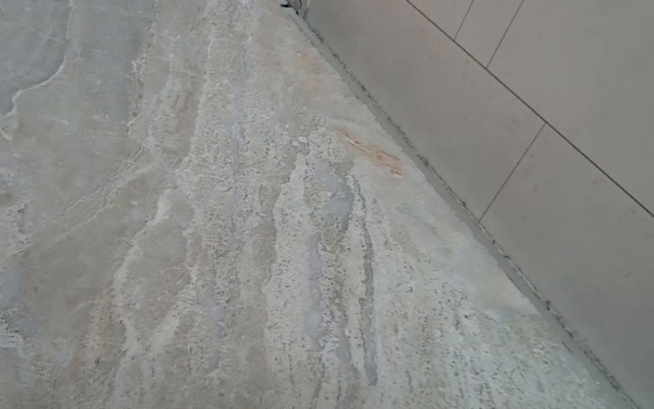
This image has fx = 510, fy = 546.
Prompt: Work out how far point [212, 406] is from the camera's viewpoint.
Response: The depth at point [212, 406] is 20.3 cm.

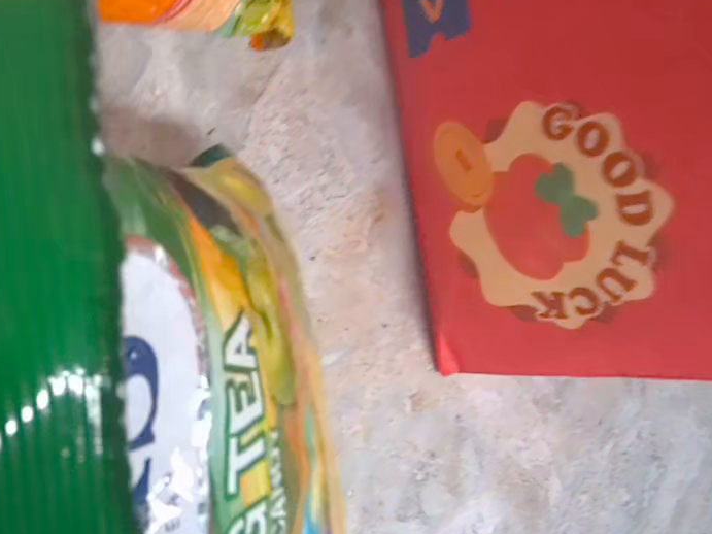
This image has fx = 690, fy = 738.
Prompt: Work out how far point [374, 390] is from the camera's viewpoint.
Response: The depth at point [374, 390] is 23.9 cm.

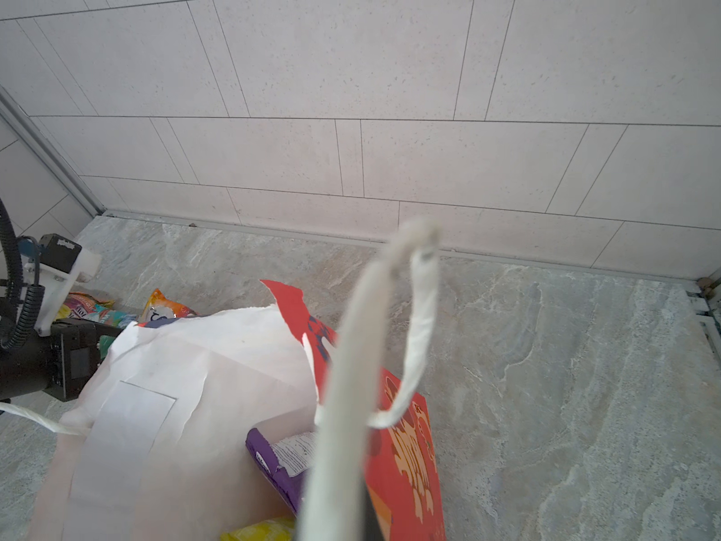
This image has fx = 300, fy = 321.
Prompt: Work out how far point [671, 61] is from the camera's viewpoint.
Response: The depth at point [671, 61] is 33.4 cm.

